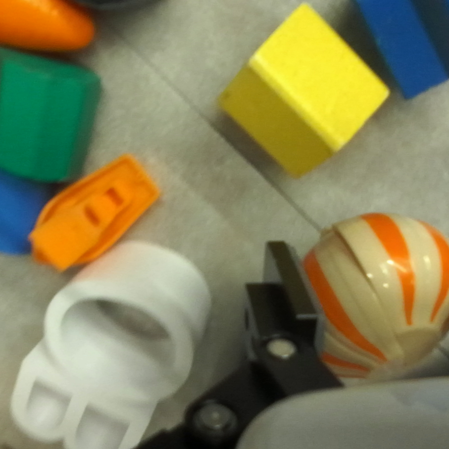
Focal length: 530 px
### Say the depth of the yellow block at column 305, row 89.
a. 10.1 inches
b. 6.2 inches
b

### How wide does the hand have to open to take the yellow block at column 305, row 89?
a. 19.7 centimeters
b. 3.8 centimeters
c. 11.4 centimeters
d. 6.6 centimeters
b

